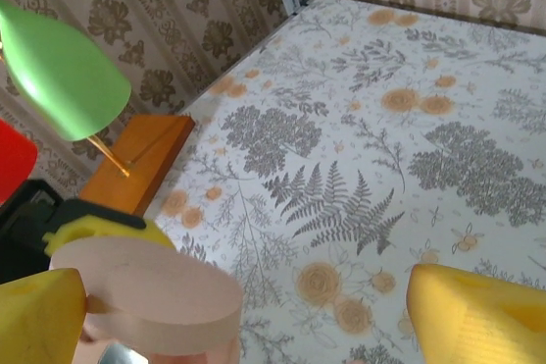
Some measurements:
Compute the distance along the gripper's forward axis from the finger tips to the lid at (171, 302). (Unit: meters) 0.006 m.
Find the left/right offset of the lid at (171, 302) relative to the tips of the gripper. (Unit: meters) I'd say 0.020 m left.
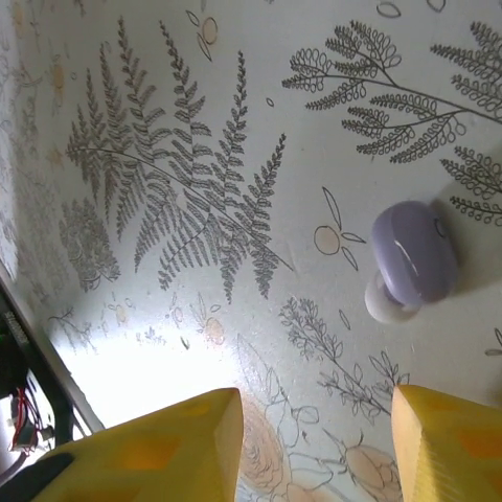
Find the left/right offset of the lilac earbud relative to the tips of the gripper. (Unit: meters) I'd say 0.020 m right.
